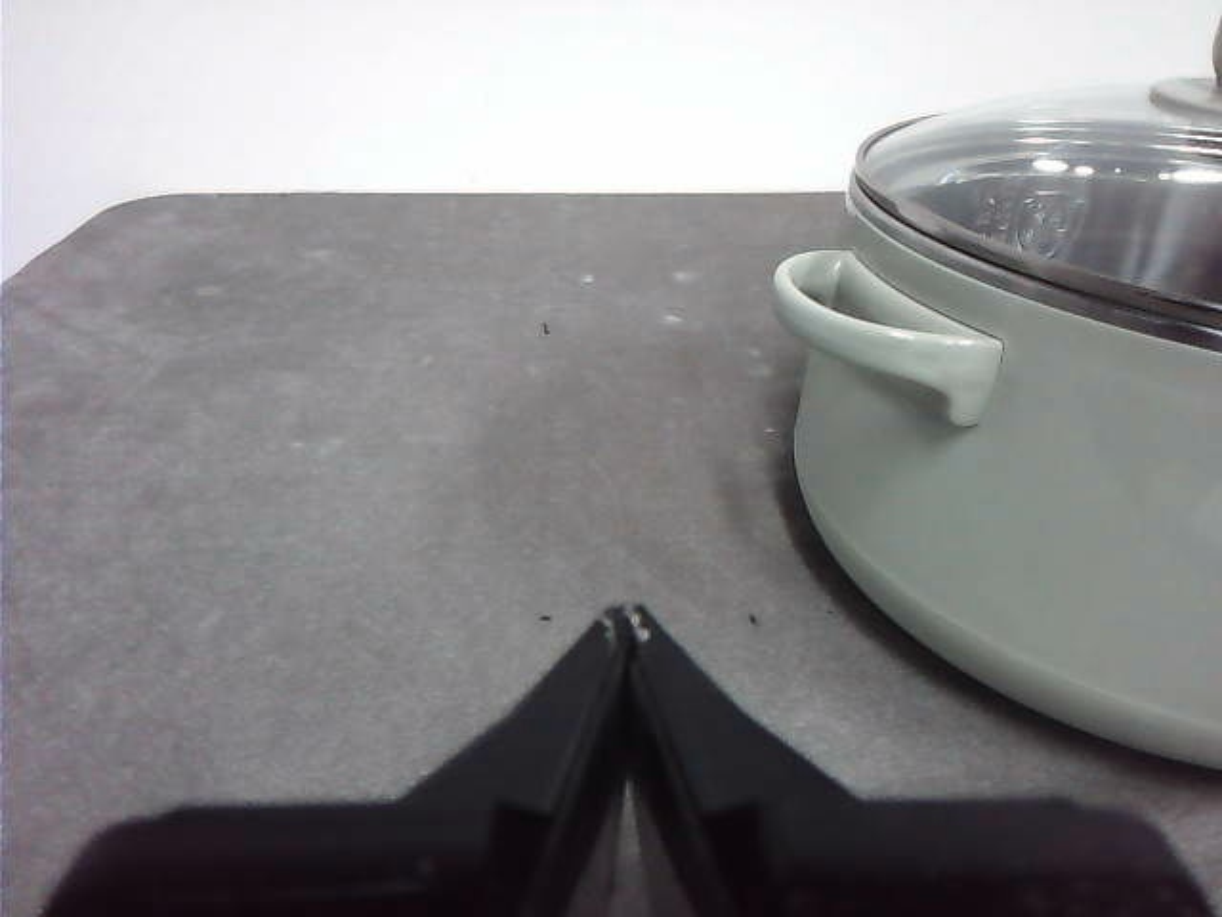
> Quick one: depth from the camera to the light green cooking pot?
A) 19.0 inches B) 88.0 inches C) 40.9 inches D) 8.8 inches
D
